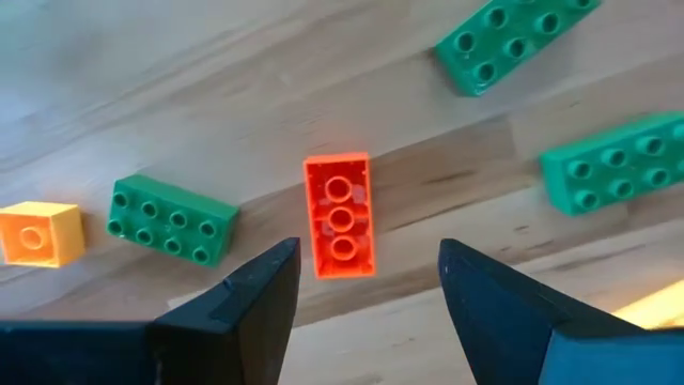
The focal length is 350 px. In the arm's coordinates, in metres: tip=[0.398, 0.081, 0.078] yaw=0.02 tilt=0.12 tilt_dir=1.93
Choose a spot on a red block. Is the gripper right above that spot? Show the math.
Red block: at (339, 217)
Spot straight below the gripper: (369, 193)
Gap right in the picture: about -0.015 m
Gap up in the picture: about -0.007 m
Picture right, in the arm's axes = (cos(yaw), sin(yaw)) = (cos(0.02), sin(0.02)) = (1.000, 0.020)
Picture up, in the arm's axes = (-sin(yaw), cos(yaw)) = (-0.020, 1.000)
Move = gap right * picture right + gap up * picture up = -0.015 * (1.000, 0.020) + (-0.007) * (-0.020, 1.000) = (-0.015, -0.007) m
Target = tip + move = (0.398, 0.081) + (-0.015, -0.007) = (0.383, 0.074) m
Distance to move = sqrt((-0.015)^2 + (-0.007)^2) = 0.017 m
Lined up (within 0.02 m)? 0.017 < 0.02, so yes
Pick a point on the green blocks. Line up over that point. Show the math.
Green blocks: at (172, 218)
Spot straight below the gripper: (369, 193)
Gap right in the picture: about -0.103 m
Gap up in the picture: about -0.009 m
Picture right, in the arm's axes = (cos(yaw), sin(yaw)) = (cos(0.02), sin(0.02)) = (1.000, 0.020)
Picture up, in the arm's axes = (-sin(yaw), cos(yaw)) = (-0.020, 1.000)
Move = gap right * picture right + gap up * picture up = -0.103 * (1.000, 0.020) + (-0.009) * (-0.020, 1.000) = (-0.103, -0.011) m
Target = tip + move = (0.398, 0.081) + (-0.103, -0.011) = (0.295, 0.070) m
Distance to move = sqrt((-0.103)^2 + (-0.011)^2) = 0.104 m
Lined up to begin with (within 0.02 m)? 0.104 >= 0.02, so no
